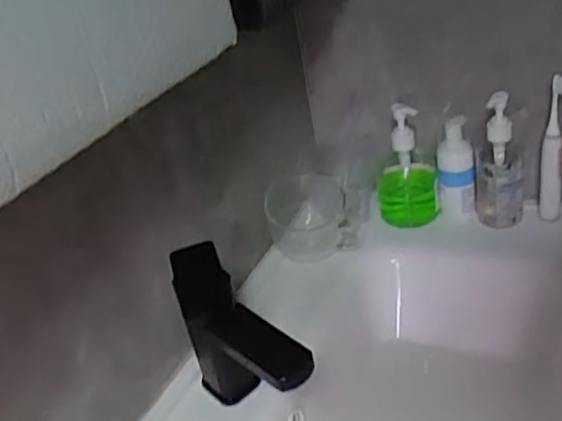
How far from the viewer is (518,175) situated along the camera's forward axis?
0.81 m

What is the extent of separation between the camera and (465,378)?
0.76m

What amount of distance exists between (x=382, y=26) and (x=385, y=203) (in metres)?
0.24

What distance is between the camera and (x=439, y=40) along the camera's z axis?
889 mm

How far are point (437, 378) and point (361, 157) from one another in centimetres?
32.0

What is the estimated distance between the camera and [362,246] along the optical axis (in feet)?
2.77

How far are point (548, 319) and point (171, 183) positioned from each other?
556mm

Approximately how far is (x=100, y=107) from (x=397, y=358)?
517mm

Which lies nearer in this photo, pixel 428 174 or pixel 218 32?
pixel 218 32

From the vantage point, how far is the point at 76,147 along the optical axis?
0.40 m

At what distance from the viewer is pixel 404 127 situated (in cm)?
85.4

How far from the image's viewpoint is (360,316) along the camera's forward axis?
2.665 ft

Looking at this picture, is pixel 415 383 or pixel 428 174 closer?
pixel 415 383

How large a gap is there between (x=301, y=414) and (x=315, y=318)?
15.2cm

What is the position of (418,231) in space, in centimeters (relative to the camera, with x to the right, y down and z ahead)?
(18.5, 2.8, 87.0)

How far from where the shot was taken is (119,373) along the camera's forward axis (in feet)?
2.07

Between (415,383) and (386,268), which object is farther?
(386,268)

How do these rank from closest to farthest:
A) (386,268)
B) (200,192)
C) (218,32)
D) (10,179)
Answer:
1. (10,179)
2. (218,32)
3. (386,268)
4. (200,192)

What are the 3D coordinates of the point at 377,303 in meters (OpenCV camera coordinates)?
(0.121, 0.117, 0.821)

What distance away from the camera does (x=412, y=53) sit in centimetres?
90.2

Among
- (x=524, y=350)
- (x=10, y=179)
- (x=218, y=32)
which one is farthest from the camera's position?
(x=524, y=350)

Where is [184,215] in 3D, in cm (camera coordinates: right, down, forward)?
(-10.7, 0.5, 74.6)

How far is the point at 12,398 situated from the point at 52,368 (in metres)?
0.04
